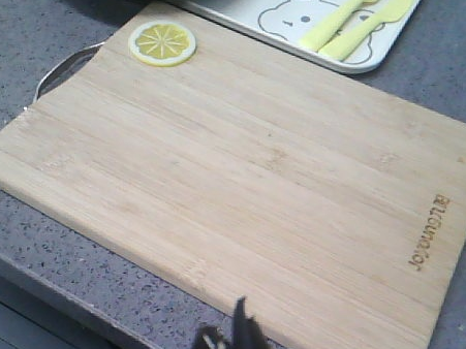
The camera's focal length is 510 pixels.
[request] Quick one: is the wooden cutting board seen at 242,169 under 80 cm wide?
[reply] yes
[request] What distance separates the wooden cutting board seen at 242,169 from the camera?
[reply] 37.4 cm
